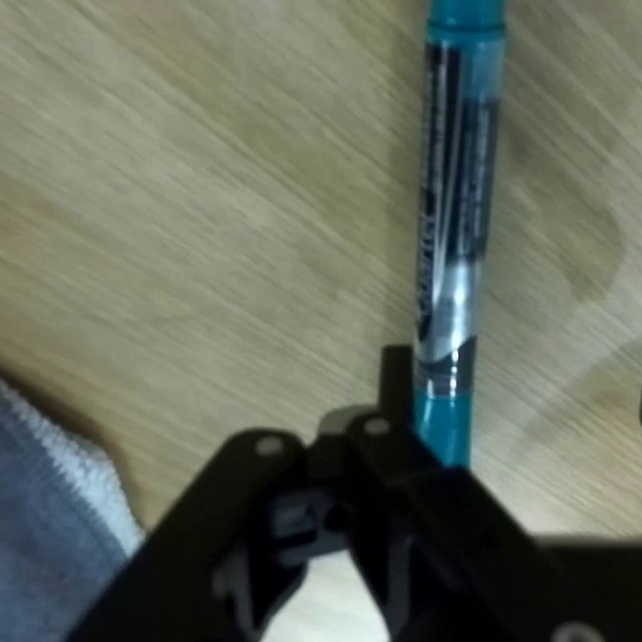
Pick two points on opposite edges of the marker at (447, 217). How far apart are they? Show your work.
True span: about 1.4 cm
Edge pixels: (421, 216), (489, 220)
Apparent span = sqrt((489 - 421)^2 + (220 - 216)^2) = 68 px
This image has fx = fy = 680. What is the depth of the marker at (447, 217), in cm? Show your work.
Depth = focal length * true span / apparent span = 680 * 1.4 / 68 = 14.0 cm
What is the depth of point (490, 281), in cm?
17.2
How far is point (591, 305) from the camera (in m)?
0.177
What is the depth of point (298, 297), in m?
0.174
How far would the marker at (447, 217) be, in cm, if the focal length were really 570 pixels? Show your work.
Depth = focal length * true span / apparent span = 570 * 1.4 / 68 = 11.7 cm
